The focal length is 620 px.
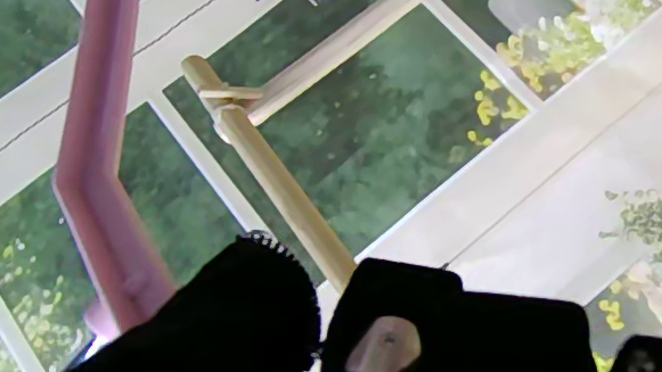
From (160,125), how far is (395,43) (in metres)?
0.194

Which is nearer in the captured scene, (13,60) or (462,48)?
(462,48)

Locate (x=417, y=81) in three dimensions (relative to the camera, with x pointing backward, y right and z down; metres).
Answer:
(-0.488, 0.069, -0.080)

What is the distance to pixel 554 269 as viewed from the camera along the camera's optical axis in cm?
42.7

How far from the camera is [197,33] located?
0.546 metres

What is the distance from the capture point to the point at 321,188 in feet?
1.538

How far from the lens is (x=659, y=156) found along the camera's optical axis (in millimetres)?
438

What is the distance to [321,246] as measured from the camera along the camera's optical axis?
0.970ft

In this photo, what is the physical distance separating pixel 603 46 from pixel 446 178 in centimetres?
16.5

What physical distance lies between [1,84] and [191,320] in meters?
0.557

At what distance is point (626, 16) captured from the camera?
47.6cm

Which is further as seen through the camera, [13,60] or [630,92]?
[13,60]

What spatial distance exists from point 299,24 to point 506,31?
0.542 ft

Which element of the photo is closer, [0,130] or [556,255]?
[556,255]

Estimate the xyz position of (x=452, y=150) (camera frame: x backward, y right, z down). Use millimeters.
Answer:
(-465, 93, -27)

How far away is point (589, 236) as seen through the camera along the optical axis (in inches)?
16.90

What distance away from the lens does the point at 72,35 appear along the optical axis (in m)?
0.575

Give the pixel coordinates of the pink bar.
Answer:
(98, 92)
